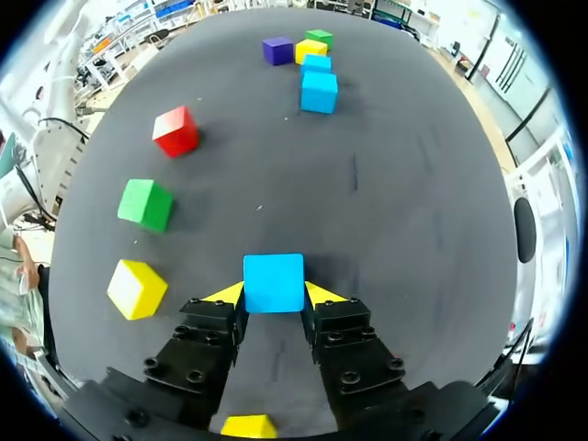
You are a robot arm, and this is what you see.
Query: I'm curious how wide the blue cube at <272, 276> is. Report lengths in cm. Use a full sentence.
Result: Edge to edge, the blue cube at <272, 276> spans 2.9 cm.
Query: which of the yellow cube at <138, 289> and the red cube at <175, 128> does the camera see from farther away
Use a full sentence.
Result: In this photo, of the yellow cube at <138, 289> and the red cube at <175, 128>, the more distant one is the red cube.
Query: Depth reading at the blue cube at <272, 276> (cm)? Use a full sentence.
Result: The depth at the blue cube at <272, 276> is 9.1 cm.
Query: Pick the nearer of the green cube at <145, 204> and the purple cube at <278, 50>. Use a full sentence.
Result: Checking the green cube at <145, 204> against the purple cube at <278, 50>, the one with less depth is the green cube.
